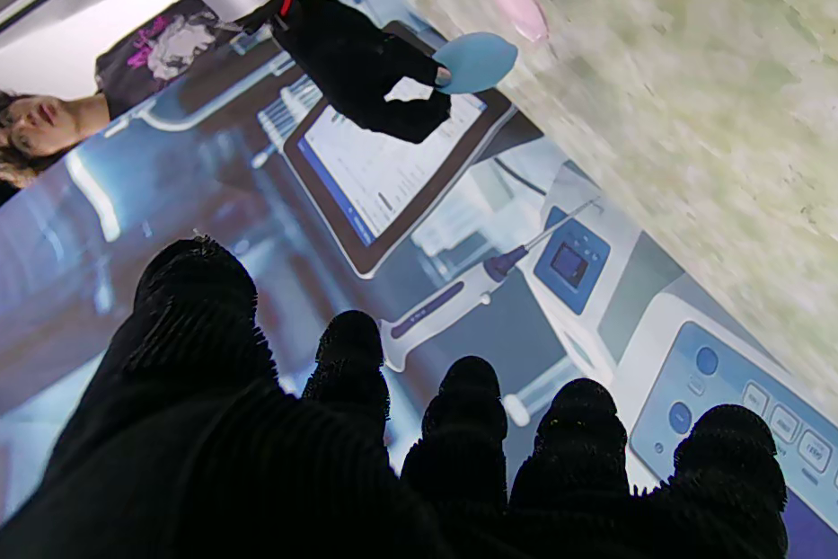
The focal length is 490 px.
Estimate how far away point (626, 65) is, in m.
0.351
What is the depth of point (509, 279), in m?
0.669
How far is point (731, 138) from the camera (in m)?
0.300
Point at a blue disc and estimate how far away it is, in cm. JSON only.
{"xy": [477, 57], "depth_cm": 39.8}
